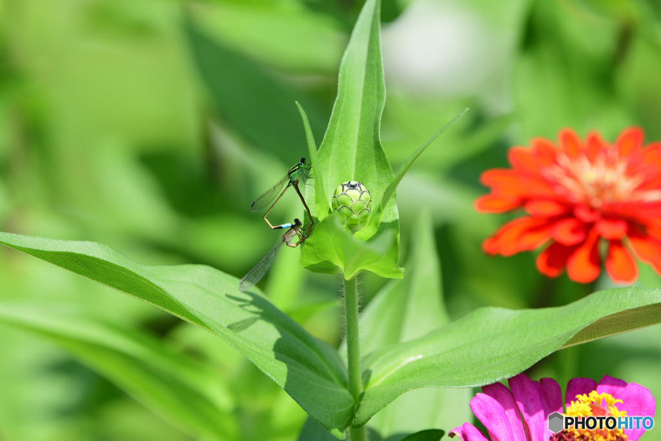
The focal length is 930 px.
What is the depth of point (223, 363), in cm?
33.3
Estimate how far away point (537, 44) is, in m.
0.354
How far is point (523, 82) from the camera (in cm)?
35.7
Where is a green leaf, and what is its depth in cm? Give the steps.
Pixel: (407, 325)
Opposite edges: (417, 430), (419, 215)
Size in pixels = sqrt((419 - 417)^2 + (430 - 215)^2) = 215 px
Actual size: about 5.6 cm
Distance from the camera = focal length * actual size / size in pixels = 930 * 5.6 / 215 = 24.2 cm
